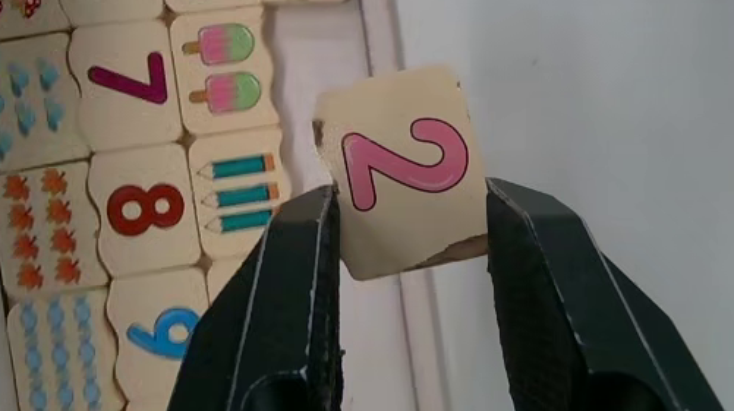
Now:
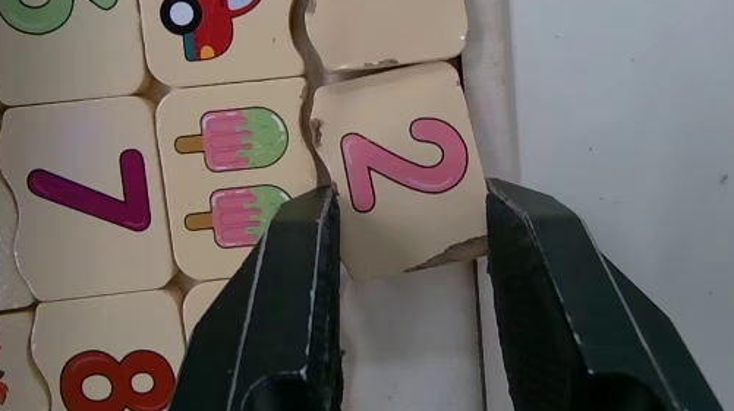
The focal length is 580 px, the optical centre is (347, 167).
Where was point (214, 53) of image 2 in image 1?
out of view
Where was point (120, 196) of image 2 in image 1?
[148, 82]
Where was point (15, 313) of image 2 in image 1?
[78, 162]
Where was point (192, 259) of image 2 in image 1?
[194, 121]
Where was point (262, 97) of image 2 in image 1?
[237, 17]
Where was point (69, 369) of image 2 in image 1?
[113, 198]
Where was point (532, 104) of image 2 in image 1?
[405, 23]
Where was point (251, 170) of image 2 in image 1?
[231, 62]
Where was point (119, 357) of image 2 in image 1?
[147, 189]
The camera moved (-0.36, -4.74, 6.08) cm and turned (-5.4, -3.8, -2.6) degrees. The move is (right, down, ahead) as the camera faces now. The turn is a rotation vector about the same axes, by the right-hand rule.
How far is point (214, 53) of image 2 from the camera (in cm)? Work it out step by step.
Same point in image 1: out of view, so can't triangulate
Depth by eye ≈ 10.2 cm
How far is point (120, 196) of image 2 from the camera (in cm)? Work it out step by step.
Same point in image 1: (148, 82)
Lens distortion: small
Without the rotation = (148, 82) rotated by (5.4, 3.8, 2.6) degrees = (192, 19)
Disparity in y = 19 - 196 = -177 px
Pixels from centre = 19 - 167 = -148 px
Depth = (focal length * move down - pixels from centre * move ahead) / disparity = (580 * (-4.74) - (-148) * 6.08) / (-177) = (-2749.2 - (-899.84)) / (-177) = -1849.36 / (-177) = 10.4 cm
